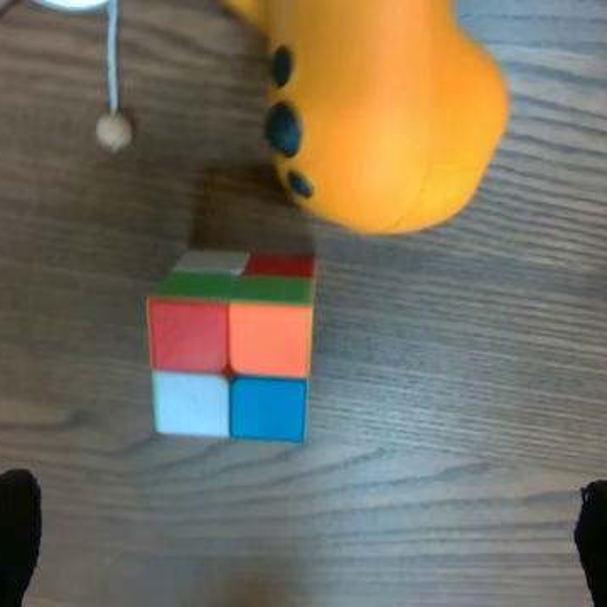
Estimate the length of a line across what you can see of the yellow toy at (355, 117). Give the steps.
Actual size: about 6.2 cm
Endpoints: (268, 117), (506, 117)
Apparent size = 506 - 268 = 238 px
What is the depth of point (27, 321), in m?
0.222
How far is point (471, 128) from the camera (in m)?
0.137
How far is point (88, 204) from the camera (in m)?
0.203
